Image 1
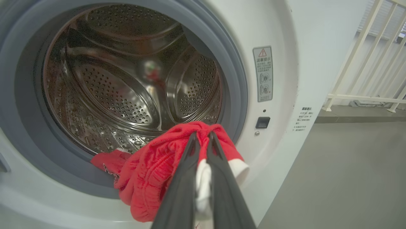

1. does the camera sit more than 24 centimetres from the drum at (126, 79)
yes
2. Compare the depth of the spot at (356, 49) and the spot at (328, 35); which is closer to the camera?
the spot at (328, 35)
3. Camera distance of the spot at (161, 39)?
about 43.4 centimetres
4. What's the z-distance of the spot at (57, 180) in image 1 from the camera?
about 21.5 centimetres
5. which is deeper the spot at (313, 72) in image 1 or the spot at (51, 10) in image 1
the spot at (313, 72) in image 1
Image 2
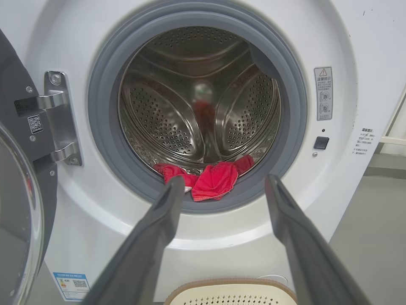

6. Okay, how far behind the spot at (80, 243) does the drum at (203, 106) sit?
about 24.2 centimetres
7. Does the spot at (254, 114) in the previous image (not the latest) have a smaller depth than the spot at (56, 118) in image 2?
yes
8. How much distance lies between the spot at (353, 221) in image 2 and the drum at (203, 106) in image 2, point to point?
about 76.3 centimetres
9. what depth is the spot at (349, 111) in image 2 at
about 28.4 centimetres
